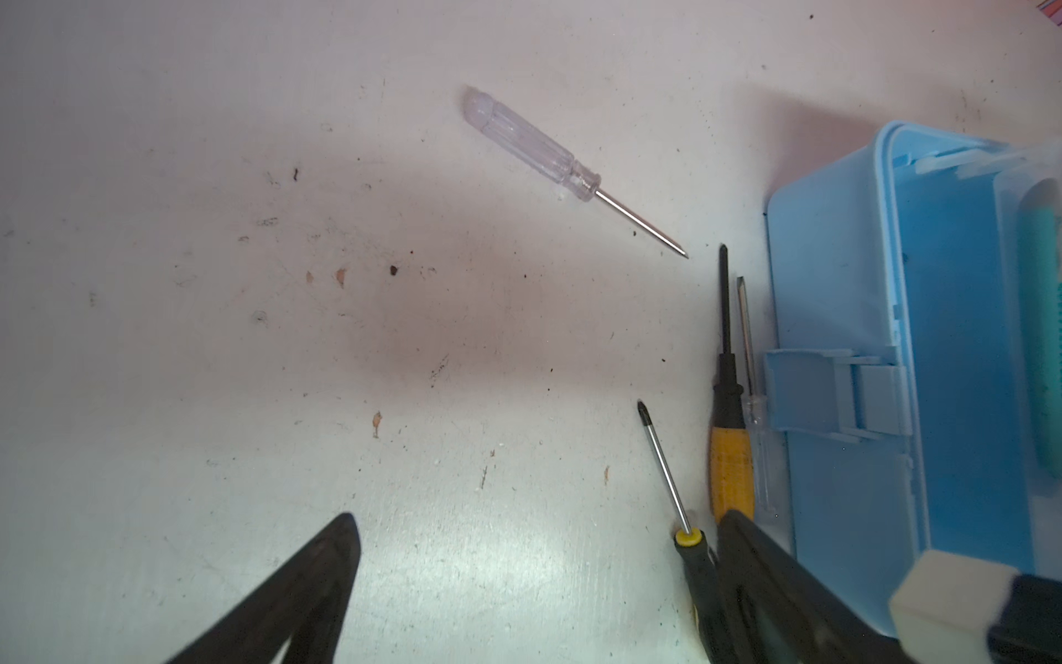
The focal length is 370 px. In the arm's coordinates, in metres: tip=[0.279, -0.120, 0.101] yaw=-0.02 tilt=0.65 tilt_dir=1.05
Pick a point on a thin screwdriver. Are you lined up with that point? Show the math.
Thin screwdriver: pixel (488, 114)
Spot straight below the gripper: (465, 457)
Error right in the picture: about 0.009 m
Error up in the picture: about 0.163 m
Picture right, in the arm's axes = (cos(yaw), sin(yaw)) = (cos(-0.02), sin(-0.02)) = (1.000, -0.020)
Picture up, in the arm's axes = (-sin(yaw), cos(yaw)) = (0.020, 1.000)
Move = error right * picture right + error up * picture up = 0.009 * (1.000, -0.020) + 0.163 * (0.020, 1.000) = (0.012, 0.163) m
Goal = tip + move = (0.279, -0.120) + (0.012, 0.163) = (0.291, 0.043) m
Distance to move = sqrt(0.012^2 + 0.163^2) = 0.163 m
Lined up (within 0.02 m)? 0.163 >= 0.02, so no
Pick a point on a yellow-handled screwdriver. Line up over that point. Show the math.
Yellow-handled screwdriver: pixel (732, 487)
Spot straight below the gripper: (465, 457)
Error right in the picture: about 0.149 m
Error up in the picture: about -0.025 m
Picture right, in the arm's axes = (cos(yaw), sin(yaw)) = (cos(-0.02), sin(-0.02)) = (1.000, -0.020)
Picture up, in the arm's axes = (-sin(yaw), cos(yaw)) = (0.020, 1.000)
Move = error right * picture right + error up * picture up = 0.149 * (1.000, -0.020) + (-0.025) * (0.020, 1.000) = (0.148, -0.028) m
Goal = tip + move = (0.279, -0.120) + (0.148, -0.028) = (0.427, -0.148) m
Distance to move = sqrt(0.148^2 + (-0.028)^2) = 0.151 m
Lined up to begin with (within 0.02 m)? 0.151 >= 0.02, so no
